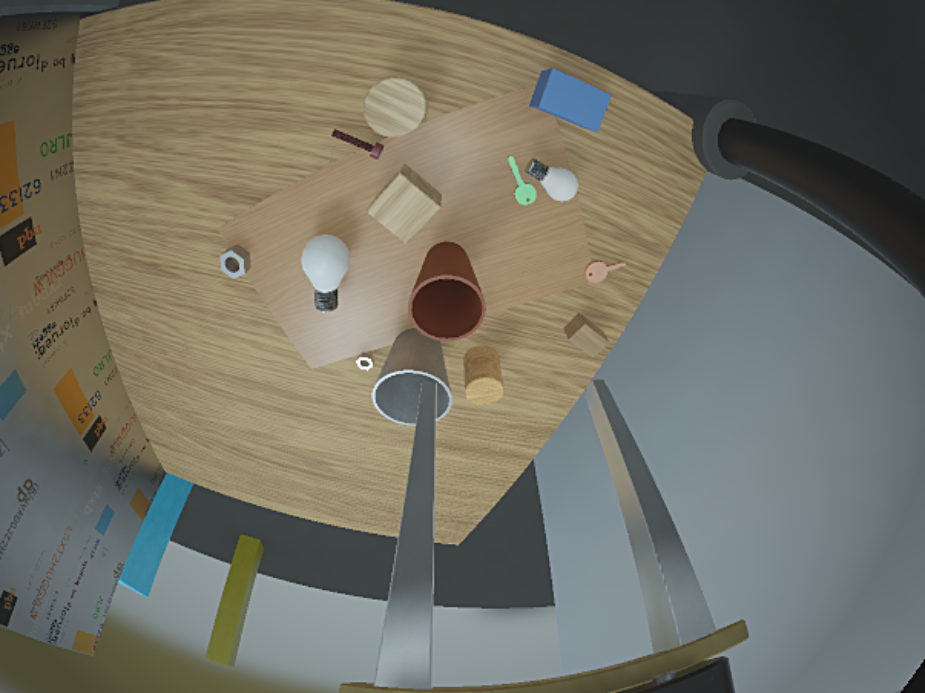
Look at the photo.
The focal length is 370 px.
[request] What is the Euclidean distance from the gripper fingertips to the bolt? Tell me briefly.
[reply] Measured from the fingertips, the bolt is 27.4cm away.
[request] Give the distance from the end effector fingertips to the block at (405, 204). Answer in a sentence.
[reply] The block at (405, 204) is located 22.0cm from the end effector's fingertips.
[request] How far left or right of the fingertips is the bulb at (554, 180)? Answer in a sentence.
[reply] The sideways correction needed to align the end effector with the bulb at (554, 180) is 7.6cm to the right.
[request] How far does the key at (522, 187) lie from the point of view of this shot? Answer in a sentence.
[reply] The z-distance from the camera to the key at (522, 187) is 33.2cm.
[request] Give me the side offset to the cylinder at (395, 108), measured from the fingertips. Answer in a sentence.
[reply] With respect to the gripper tips, the lateral displacement of the cylinder at (395, 108) is 6.3cm to the left.
